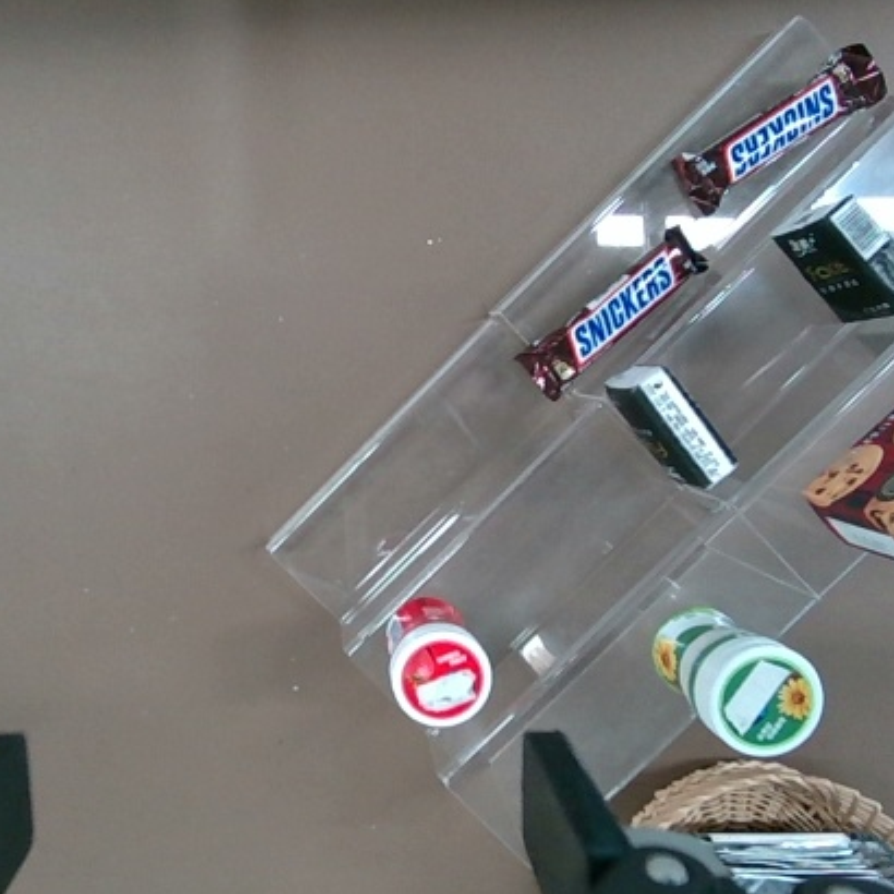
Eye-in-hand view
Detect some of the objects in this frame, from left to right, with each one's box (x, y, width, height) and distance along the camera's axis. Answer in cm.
- white red-labeled container: [386, 597, 107, 131]; 41.2 cm
- brown chocolate bar: [517, 227, 189, 174]; 53.6 cm
- small black box: [606, 366, 131, 122]; 45.6 cm
- white red-labeled container: [652, 608, 172, 149]; 38.0 cm

